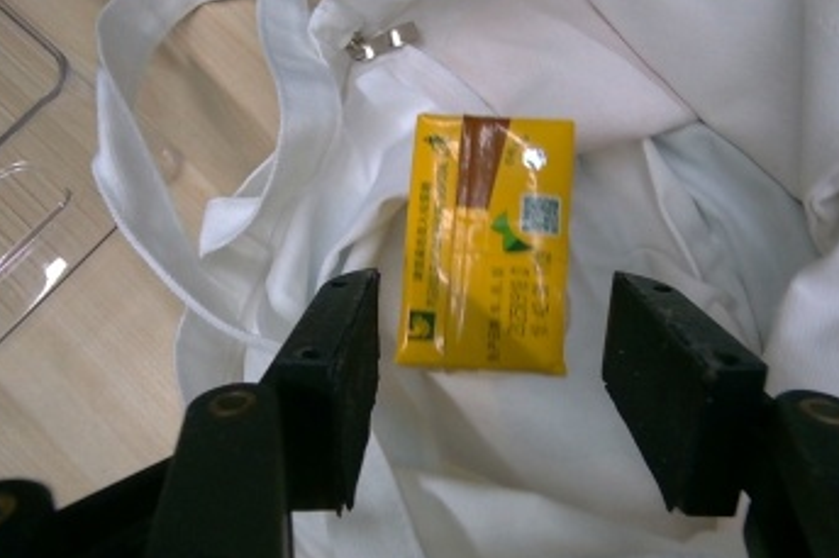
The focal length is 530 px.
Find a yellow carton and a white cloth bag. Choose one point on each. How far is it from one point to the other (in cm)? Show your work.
Yellow carton: pixel (493, 164), depth ~ 13.0 cm
White cloth bag: pixel (759, 96), depth ~ 18.8 cm
Offset across the image ~ 10.7 cm
Depth offset = 18.8 - 13.0 = 5.8 cm
Distance = sqrt(offset across the image**2 + depth offset**2) = sqrt(10.7**2 + 5.8**2) = 12.2 cm
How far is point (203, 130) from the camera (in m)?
0.248
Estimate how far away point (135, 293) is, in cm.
23.4
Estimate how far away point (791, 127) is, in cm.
18.2
